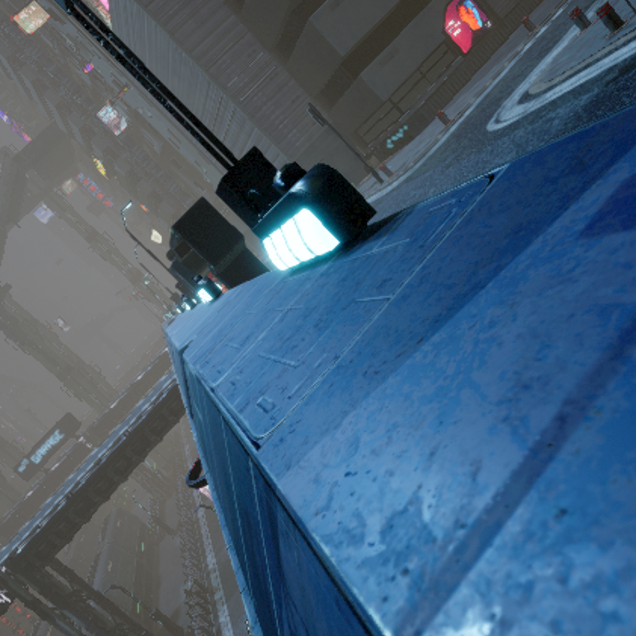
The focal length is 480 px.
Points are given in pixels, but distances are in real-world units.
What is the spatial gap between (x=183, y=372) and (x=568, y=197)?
5.70 metres

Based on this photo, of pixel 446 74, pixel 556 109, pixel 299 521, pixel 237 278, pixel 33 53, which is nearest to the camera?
pixel 299 521

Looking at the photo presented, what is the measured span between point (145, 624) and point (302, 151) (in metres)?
32.9

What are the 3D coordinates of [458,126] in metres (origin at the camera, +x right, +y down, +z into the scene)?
(4.25, -5.95, 15.58)

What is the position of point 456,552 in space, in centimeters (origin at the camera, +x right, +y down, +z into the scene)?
(16, 27, 59)

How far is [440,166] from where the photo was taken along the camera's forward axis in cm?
1302

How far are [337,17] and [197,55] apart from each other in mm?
6716

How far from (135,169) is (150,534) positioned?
36.2 m

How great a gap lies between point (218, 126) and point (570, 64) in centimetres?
1938

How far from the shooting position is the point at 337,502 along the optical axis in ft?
2.78

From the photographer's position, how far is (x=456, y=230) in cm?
146

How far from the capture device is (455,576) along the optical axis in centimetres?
57

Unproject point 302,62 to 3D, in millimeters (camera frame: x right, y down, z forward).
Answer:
(-791, -11618, 22027)

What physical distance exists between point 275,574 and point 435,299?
2.80 feet

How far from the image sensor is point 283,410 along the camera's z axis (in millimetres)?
1410

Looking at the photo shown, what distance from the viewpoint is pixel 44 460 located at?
46.5 m

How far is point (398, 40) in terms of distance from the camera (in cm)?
2078

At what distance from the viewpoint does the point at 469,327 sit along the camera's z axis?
98 centimetres

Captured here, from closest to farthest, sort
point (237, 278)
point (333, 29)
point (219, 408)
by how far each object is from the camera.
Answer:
point (219, 408), point (237, 278), point (333, 29)

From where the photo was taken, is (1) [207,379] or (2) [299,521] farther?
(1) [207,379]

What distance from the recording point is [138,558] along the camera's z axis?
4012cm

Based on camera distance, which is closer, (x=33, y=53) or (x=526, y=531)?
(x=526, y=531)

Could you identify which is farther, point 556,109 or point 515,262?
point 556,109
